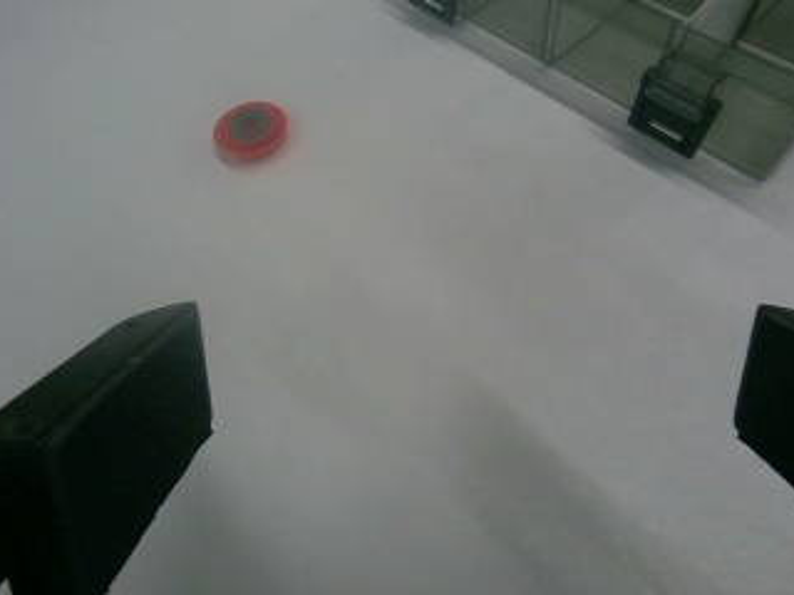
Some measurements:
If the red disc and the black latch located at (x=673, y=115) traded places, would the red disc end up to the right or left of the black latch?
a. left b. right
=> b.
If the red disc and the black latch were accidentally swapped, on which side of the black latch would the red disc then be, right or left?
a. right b. left
=> a.
